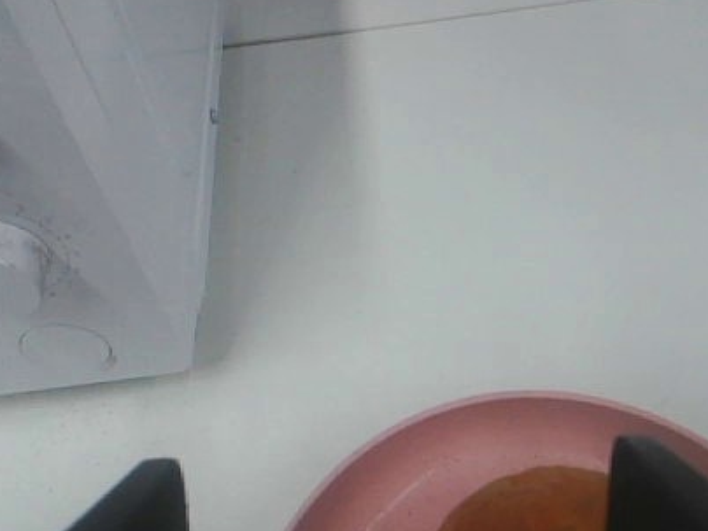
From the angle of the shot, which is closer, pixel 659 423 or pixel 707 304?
pixel 659 423

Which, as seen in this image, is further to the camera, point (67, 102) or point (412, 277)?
point (412, 277)

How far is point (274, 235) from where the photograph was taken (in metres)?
0.452

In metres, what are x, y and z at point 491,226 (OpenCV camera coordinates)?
(0.070, -0.020, 0.443)

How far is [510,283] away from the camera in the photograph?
41.9 cm

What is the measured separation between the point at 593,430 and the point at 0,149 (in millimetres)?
237

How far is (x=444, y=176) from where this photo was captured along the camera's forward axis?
0.467 m

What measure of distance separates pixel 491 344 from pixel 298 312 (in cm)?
9.3

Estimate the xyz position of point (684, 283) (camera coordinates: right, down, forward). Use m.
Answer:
(0.156, 0.008, 0.410)

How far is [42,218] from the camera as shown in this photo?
302 mm

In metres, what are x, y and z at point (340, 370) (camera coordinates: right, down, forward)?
(-0.006, 0.048, 0.398)

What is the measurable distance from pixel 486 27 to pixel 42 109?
338mm

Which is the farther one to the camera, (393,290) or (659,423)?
(393,290)

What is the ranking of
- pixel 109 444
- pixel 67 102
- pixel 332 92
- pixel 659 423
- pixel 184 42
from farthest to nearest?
pixel 332 92 → pixel 184 42 → pixel 109 444 → pixel 659 423 → pixel 67 102

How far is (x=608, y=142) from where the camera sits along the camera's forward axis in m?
0.471

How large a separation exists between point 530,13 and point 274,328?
0.270 m

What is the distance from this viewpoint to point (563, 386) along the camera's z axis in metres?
0.382

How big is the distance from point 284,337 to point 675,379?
17.7 cm

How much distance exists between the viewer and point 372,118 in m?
0.500

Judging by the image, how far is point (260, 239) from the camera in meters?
0.451

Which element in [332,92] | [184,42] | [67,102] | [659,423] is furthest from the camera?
[332,92]

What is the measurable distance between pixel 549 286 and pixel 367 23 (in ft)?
0.747

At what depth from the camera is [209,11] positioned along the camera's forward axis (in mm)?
521
